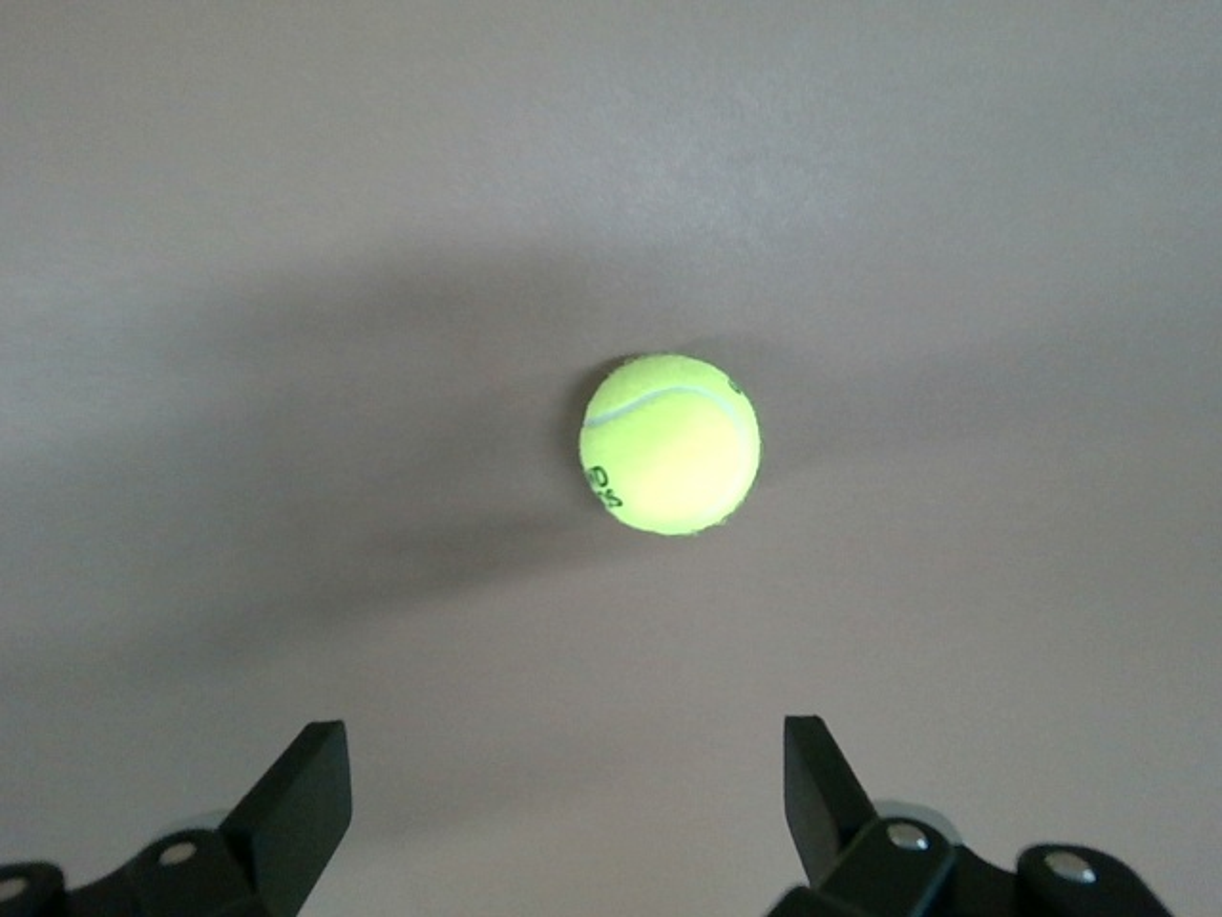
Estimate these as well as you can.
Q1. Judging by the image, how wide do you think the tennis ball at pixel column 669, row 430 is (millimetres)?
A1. 64 mm

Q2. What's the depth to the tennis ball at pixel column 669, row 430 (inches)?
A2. 10.0 in

